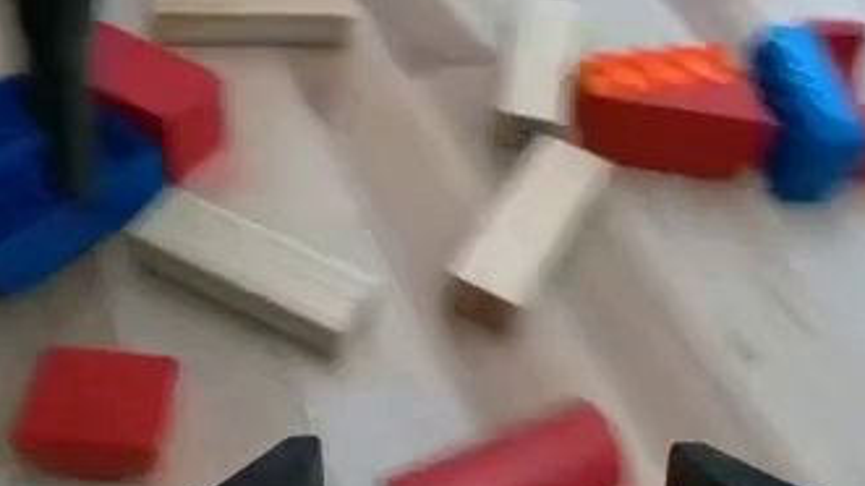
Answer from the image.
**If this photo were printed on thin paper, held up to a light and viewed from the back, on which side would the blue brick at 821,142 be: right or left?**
left

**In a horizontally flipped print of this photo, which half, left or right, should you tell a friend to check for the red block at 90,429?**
right

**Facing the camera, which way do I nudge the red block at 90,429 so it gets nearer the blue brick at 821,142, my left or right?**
left

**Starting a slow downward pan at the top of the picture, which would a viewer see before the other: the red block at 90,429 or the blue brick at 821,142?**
the blue brick

